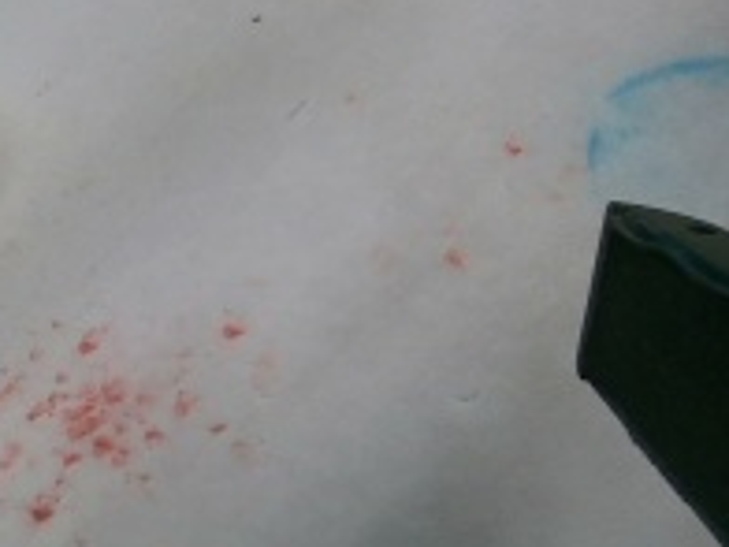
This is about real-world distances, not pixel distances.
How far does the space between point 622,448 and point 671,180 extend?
0.181 feet

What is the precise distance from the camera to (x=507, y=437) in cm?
13.7

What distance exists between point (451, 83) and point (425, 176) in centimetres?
2.7

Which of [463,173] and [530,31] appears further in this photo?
[530,31]

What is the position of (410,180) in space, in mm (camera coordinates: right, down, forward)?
(9, -19, 173)

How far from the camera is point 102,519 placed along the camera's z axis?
0.459 ft

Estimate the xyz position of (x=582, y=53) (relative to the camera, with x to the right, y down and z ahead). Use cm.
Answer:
(4.6, -4.7, 18.4)

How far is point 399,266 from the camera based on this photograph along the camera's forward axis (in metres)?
0.161

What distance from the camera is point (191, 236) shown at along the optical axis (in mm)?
175

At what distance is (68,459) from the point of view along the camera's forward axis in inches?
5.82

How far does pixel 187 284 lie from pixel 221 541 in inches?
2.20

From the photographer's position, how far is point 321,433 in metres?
0.143

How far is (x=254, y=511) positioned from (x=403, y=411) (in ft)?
0.102

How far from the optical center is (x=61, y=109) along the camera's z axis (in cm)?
20.9

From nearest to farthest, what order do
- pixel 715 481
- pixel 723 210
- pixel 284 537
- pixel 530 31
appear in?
pixel 715 481 → pixel 284 537 → pixel 723 210 → pixel 530 31

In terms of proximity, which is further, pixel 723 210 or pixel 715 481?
pixel 723 210

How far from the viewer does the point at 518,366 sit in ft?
0.473

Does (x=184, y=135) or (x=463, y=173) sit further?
(x=184, y=135)

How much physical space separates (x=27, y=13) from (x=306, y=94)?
10.9 centimetres

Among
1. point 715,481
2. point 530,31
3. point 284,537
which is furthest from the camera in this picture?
point 530,31

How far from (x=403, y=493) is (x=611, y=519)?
0.104ft

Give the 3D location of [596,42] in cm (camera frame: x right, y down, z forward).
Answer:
(4.9, -5.0, 18.5)

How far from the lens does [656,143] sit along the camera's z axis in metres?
0.167
